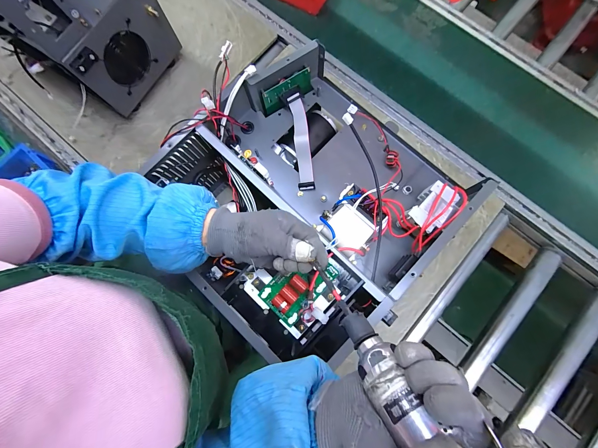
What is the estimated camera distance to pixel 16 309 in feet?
0.569

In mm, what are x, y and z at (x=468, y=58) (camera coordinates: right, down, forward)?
(464, -453, 713)

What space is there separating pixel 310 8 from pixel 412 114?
1.384 ft

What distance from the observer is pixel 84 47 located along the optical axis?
49.1cm

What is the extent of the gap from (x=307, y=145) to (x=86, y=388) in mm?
411

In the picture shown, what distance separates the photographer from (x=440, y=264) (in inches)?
24.24

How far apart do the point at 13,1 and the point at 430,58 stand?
86.0 centimetres

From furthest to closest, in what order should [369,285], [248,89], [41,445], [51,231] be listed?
[248,89]
[369,285]
[51,231]
[41,445]

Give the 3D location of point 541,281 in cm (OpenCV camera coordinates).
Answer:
(56.4, 13.5, 60.5)

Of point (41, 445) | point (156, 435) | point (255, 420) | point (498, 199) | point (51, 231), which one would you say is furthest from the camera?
point (498, 199)

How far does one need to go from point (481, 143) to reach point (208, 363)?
2.497ft

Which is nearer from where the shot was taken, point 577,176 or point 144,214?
point 144,214

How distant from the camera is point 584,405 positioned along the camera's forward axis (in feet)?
3.514

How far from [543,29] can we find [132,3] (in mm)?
1975

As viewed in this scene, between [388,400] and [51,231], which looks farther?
[51,231]

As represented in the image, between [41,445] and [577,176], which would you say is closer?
[41,445]

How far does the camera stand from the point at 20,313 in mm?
174

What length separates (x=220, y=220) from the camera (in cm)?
30.8

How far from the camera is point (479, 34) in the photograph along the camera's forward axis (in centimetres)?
73.0

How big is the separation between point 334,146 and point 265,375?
40.4 cm

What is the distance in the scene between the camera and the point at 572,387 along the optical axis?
1119mm

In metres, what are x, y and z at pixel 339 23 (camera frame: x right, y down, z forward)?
(0.114, -0.567, 0.734)

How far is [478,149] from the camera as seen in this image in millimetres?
665
